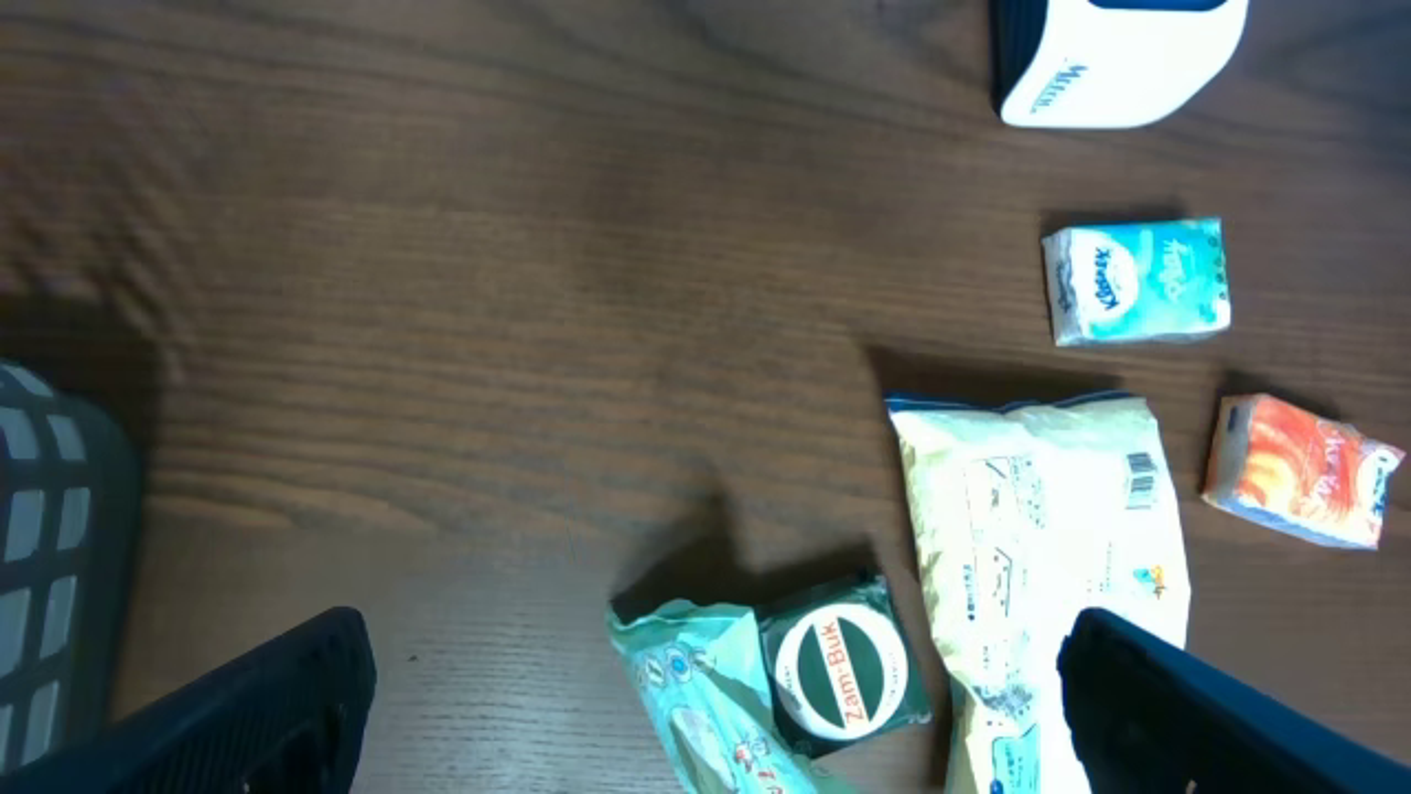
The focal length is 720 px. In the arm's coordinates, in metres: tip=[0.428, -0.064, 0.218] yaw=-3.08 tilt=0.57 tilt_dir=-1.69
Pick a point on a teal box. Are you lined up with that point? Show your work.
Teal box: pixel (1138, 287)
Where the gripper would land: (649, 528)
Gap right in the picture ≈ 0.214 m
Gap up in the picture ≈ 0.108 m
Picture right, in the arm's axes = (cos(yaw), sin(yaw)) = (cos(-3.08), sin(-3.08)) = (-0.998, -0.062)
Picture up, in the arm's axes = (-sin(yaw), cos(yaw)) = (0.062, -0.998)
Move = gap right * picture right + gap up * picture up = 0.214 * (-0.998, -0.062) + 0.108 * (0.062, -0.998) = (-0.207, -0.121) m
New position = tip + move = (0.428, -0.064) + (-0.207, -0.121) = (0.221, -0.185) m
Distance to move = sqrt((-0.207)^2 + (-0.121)^2) = 0.240 m
Lined up (within 0.02 m)? 0.240 >= 0.02, so no
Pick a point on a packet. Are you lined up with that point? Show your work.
Packet: pixel (1041, 495)
Where the gripper would land: (649, 528)
Gap right in the picture ≈ 0.148 m
Gap up in the picture ≈ 0.017 m
Picture right, in the arm's axes = (cos(yaw), sin(yaw)) = (cos(-3.08), sin(-3.08)) = (-0.998, -0.062)
Picture up, in the arm's axes = (-sin(yaw), cos(yaw)) = (0.062, -0.998)
Move = gap right * picture right + gap up * picture up = 0.148 * (-0.998, -0.062) + 0.017 * (0.062, -0.998) = (-0.147, -0.026) m
New position = tip + move = (0.428, -0.064) + (-0.147, -0.026) = (0.281, -0.090) m
Distance to move = sqrt((-0.147)^2 + (-0.026)^2) = 0.149 m
Lined up (within 0.02 m)? 0.149 >= 0.02, so no
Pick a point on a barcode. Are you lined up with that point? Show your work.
Barcode: pixel (1138, 462)
Where the gripper would land: (649, 528)
Gap right in the picture ≈ 0.199 m
Gap up in the picture ≈ 0.030 m
Picture right, in the arm's axes = (cos(yaw), sin(yaw)) = (cos(-3.08), sin(-3.08)) = (-0.998, -0.062)
Picture up, in the arm's axes = (-sin(yaw), cos(yaw)) = (0.062, -0.998)
Move = gap right * picture right + gap up * picture up = 0.199 * (-0.998, -0.062) + 0.030 * (0.062, -0.998) = (-0.197, -0.042) m
New position = tip + move = (0.428, -0.064) + (-0.197, -0.042) = (0.231, -0.106) m
Distance to move = sqrt((-0.197)^2 + (-0.042)^2) = 0.201 m
Lined up (within 0.02 m)? 0.201 >= 0.02, so no
